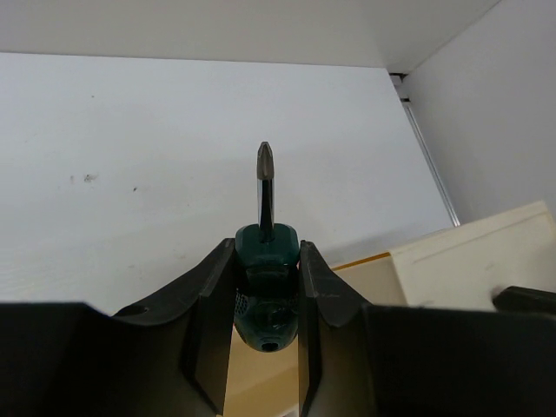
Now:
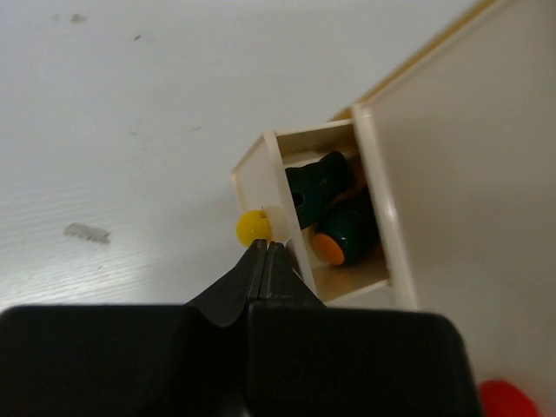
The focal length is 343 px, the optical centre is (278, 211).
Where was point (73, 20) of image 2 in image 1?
[86, 179]
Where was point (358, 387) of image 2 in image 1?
on the gripper
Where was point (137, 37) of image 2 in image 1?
[135, 189]
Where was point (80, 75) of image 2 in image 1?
[89, 222]
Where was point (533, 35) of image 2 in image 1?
[389, 280]
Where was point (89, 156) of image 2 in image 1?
[96, 289]
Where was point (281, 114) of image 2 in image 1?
hidden
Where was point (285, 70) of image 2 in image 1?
[248, 205]
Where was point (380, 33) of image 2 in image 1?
[316, 170]
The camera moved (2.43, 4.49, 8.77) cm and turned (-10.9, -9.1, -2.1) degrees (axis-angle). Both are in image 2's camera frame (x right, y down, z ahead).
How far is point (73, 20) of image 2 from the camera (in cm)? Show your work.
Same point in image 1: (86, 179)
Lens distortion: small
With the camera's turn undone = (86, 179) rotated by (10.9, 9.1, 2.1) degrees = (149, 110)
Parallax in y = 110 - 20 = 90 px
Pixels from centre = 110 - 211 = -101 px
Depth = (focal length * move down - pixels from centre * move ahead) / parallax = (343 * 4.49 - (-101) * 8.77) / 90 = (1540.07 - (-885.77)) / 90 = 2425.84 / 90 = 27.0 cm
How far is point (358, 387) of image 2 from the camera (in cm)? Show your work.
Same point in image 1: it moves with the camera, so can't triangulate
Depth: about 3.0 cm
